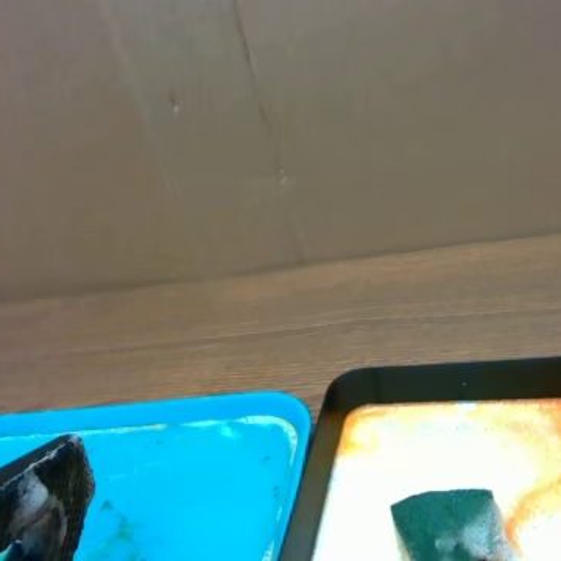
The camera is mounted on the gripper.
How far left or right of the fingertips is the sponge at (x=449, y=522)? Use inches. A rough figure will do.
2 to the right

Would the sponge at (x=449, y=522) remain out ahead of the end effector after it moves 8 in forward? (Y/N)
N

